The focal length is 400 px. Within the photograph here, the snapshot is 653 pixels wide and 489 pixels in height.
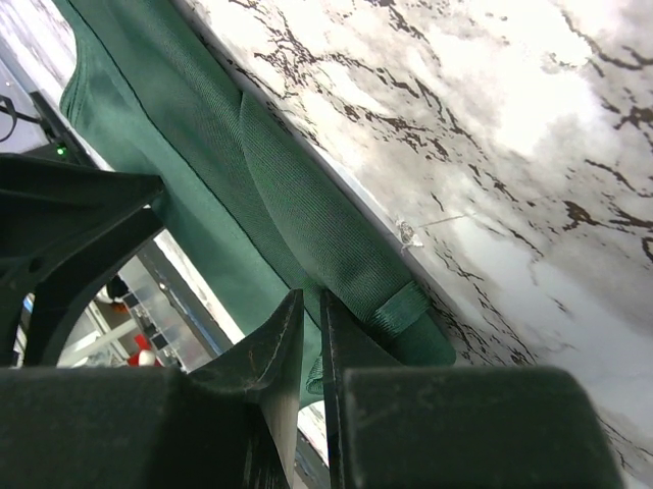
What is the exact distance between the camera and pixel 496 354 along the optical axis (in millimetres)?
103

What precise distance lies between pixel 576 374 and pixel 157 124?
0.627 feet

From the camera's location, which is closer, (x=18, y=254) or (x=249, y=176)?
(x=249, y=176)

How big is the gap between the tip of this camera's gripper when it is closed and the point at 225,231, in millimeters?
71

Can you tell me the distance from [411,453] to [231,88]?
12.8cm

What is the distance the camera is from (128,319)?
2117 mm

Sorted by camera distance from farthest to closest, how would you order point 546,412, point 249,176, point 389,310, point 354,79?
1. point 249,176
2. point 389,310
3. point 354,79
4. point 546,412

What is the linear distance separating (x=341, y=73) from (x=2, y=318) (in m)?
0.195

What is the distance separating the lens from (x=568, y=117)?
0.062 metres

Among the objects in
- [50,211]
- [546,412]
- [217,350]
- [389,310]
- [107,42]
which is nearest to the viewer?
[546,412]

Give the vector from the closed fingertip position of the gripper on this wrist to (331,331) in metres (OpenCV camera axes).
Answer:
(0.007, 0.002, -0.046)

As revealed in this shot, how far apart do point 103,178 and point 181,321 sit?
351 mm

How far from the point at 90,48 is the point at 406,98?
0.193m

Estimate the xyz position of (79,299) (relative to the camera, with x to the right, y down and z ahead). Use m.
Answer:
(-0.152, 0.032, 0.241)

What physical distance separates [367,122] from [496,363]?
0.230 ft

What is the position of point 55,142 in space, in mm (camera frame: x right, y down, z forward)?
(-320, -122, 462)

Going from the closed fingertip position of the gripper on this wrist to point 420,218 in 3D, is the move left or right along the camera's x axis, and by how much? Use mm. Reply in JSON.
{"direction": "right", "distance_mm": 29}

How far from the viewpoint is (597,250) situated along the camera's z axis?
0.069m

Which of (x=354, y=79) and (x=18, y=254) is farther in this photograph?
(x=18, y=254)

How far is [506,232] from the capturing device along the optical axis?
0.268 ft

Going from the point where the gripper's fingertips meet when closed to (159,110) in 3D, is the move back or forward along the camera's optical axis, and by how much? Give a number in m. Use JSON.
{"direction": "forward", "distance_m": 0.030}

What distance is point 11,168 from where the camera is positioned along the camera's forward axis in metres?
0.208

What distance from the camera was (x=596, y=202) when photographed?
0.215 feet

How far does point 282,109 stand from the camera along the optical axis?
0.119 m

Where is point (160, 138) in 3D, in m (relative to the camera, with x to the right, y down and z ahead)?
(-0.083, -0.054, 0.196)

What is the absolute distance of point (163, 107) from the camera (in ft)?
0.574

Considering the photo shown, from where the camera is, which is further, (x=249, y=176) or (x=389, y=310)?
(x=249, y=176)
